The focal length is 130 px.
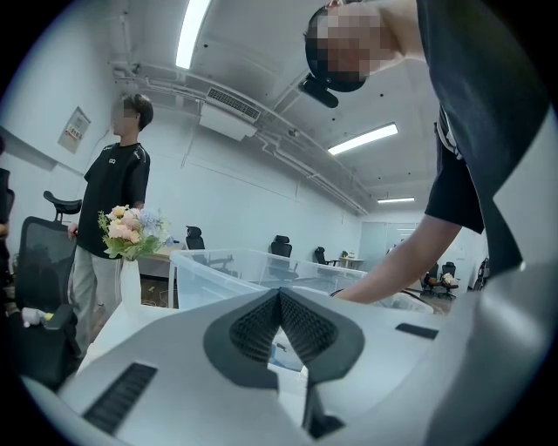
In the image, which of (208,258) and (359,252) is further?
(359,252)

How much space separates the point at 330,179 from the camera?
374.4cm

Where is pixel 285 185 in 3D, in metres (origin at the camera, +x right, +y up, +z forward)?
(0.193, 0.947, 3.168)

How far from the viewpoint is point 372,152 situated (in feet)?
9.092

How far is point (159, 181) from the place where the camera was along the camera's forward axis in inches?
66.88

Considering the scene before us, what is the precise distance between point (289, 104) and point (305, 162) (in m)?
1.497

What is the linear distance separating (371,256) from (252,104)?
602.9 cm

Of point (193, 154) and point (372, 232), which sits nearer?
point (193, 154)

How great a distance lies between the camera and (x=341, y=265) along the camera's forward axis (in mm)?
4267

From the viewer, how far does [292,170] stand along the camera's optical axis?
3.284 metres

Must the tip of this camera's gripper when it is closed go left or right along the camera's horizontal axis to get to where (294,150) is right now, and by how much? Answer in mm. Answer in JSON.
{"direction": "right", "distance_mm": 391}

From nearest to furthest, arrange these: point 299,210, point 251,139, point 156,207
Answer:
point 156,207, point 251,139, point 299,210

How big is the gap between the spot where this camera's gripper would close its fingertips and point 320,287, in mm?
558

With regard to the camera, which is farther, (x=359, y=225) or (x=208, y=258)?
(x=359, y=225)

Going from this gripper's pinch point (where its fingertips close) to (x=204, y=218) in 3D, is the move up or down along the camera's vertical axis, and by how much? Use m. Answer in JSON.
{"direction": "up", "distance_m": 0.148}

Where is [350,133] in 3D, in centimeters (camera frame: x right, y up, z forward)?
(163.4, 203.4, 242.3)

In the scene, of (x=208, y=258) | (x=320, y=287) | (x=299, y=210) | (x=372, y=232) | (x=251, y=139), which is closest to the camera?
(x=208, y=258)

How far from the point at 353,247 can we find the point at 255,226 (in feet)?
14.836

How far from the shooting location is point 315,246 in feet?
12.410

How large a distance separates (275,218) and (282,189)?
0.729 m

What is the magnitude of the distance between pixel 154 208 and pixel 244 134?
200.8 centimetres

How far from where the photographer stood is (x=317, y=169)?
3.416 meters

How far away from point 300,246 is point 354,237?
329.1cm

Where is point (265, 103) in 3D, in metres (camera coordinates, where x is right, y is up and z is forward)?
(-0.219, 2.173, 1.884)

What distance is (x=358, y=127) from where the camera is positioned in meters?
2.182

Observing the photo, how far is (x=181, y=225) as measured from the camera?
1.958m

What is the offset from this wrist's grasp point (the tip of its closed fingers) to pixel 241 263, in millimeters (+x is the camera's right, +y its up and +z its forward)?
(-191, -147, 522)
